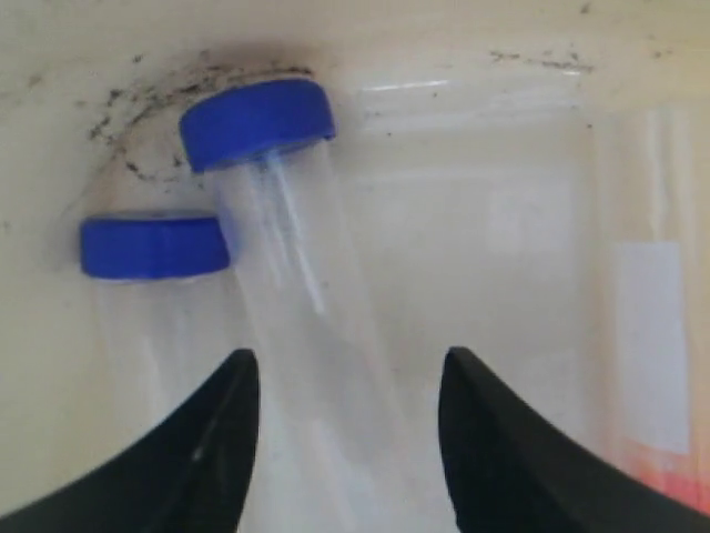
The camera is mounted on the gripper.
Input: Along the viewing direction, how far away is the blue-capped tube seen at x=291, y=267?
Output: 5.9 in or so.
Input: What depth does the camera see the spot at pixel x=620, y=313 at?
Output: Around 5.7 in.
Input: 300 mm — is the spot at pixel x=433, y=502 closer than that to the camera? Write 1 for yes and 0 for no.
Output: 1
